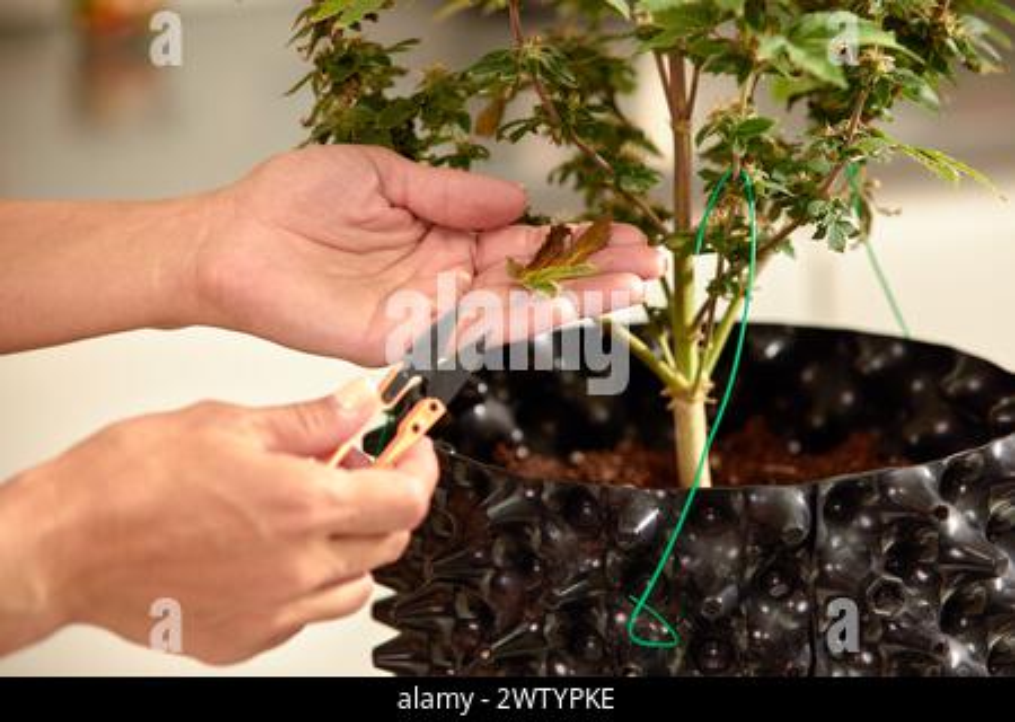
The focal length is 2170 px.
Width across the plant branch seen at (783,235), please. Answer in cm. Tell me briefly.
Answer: It measures about 0.5 cm.
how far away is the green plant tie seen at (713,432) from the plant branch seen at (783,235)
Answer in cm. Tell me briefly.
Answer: Around 8.1 cm.
